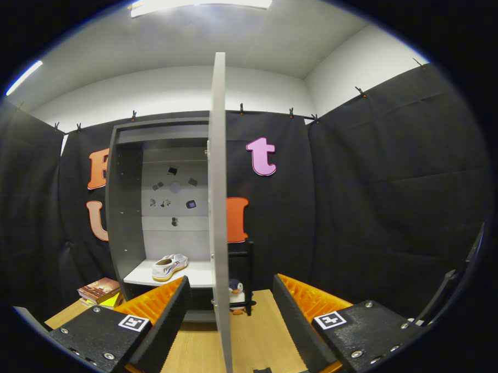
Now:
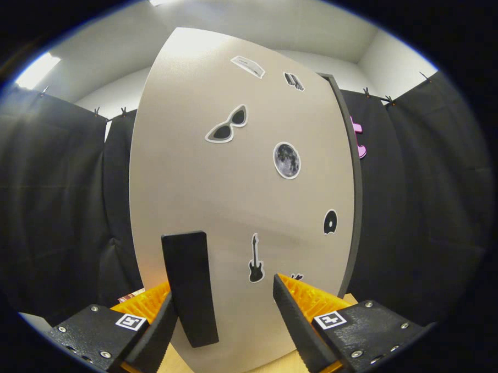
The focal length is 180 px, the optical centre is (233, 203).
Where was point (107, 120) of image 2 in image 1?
[64, 135]
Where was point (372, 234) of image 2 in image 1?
[279, 238]
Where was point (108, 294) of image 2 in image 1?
[68, 289]
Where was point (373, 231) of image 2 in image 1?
[280, 236]
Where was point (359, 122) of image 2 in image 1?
[273, 143]
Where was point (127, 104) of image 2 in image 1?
[80, 120]
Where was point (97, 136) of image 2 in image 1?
[55, 150]
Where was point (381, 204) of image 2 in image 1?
[287, 213]
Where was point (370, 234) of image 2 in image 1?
[277, 238]
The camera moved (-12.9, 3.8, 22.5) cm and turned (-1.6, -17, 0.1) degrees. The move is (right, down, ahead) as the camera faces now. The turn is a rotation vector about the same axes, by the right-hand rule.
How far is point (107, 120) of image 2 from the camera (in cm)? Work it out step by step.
In image 1: (64, 135)
Lens distortion: too large to triangulate
Estimated depth ≈ 93.1 cm
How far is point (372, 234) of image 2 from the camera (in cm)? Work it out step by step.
In image 1: (279, 238)
Lens distortion: too large to triangulate
Estimated depth ≈ 69.7 cm
